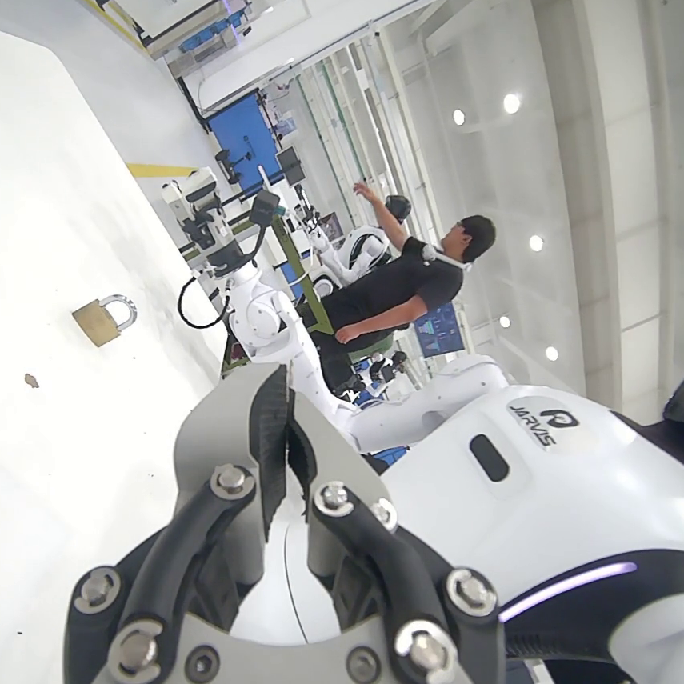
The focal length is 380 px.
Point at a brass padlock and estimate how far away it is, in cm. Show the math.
Location: (94, 321)
Edges: (98, 300), (118, 335)
Size in pixels = sqrt((118 - 98)^2 + (335 - 300)^2) = 40 px
Real size ≈ 4.1 cm
Distance from the camera = focal length * real size / size in pixels = 380 * 4.1 / 40 = 38.9 cm
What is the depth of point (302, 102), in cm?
515.9
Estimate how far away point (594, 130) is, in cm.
316.9
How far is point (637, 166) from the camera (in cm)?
308.9
